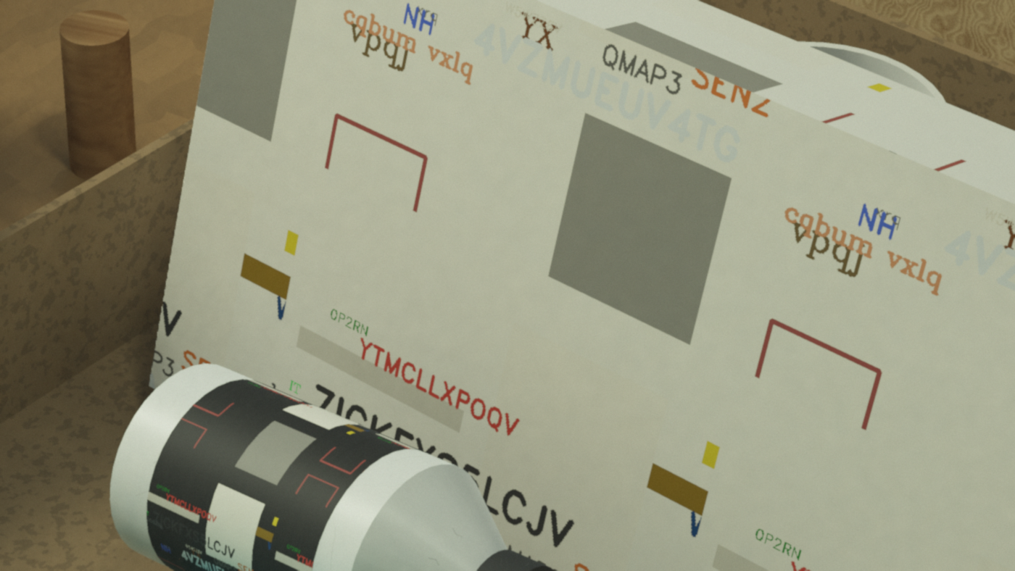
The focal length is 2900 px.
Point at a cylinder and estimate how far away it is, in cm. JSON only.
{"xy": [97, 90], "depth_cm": 108.9}
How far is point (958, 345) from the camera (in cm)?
79.1
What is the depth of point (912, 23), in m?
1.294
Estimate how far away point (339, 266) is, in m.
0.919
